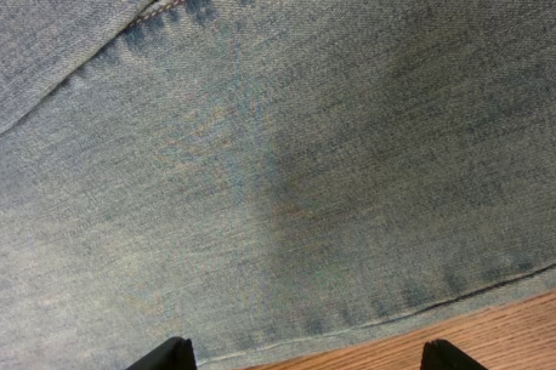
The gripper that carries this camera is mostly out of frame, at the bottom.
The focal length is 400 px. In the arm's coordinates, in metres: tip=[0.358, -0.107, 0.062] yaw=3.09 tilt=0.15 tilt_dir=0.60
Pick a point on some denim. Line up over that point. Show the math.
Denim: pixel (307, 175)
Going straight down, the gripper lands at: (327, 219)
Offset right in the picture ≈ -0.008 m
Offset up in the picture ≈ 0.019 m
Picture right, in the arm's axes = (cos(yaw), sin(yaw)) = (cos(3.09), sin(3.09)) = (-0.999, 0.052)
Picture up, in the arm's axes = (-sin(yaw), cos(yaw)) = (-0.052, -0.999)
Move = offset right * picture right + offset up * picture up = -0.008 * (-0.999, 0.052) + 0.019 * (-0.052, -0.999) = (0.007, -0.019) m
Target = tip + move = (0.358, -0.107) + (0.007, -0.019) = (0.365, -0.126) m
Length of the move = sqrt(0.007^2 + (-0.019)^2) = 0.02025 m
Lined up already (within 0.02 m)? 0.02025 >= 0.02, so no
